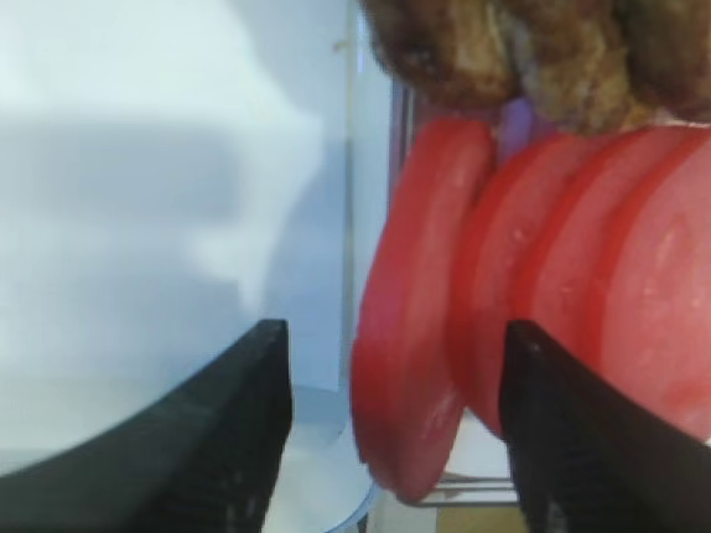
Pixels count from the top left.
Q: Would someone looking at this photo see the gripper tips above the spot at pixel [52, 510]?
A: Yes.
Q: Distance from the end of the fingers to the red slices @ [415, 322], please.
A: 2.5cm.
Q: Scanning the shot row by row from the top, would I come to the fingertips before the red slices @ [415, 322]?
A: No.
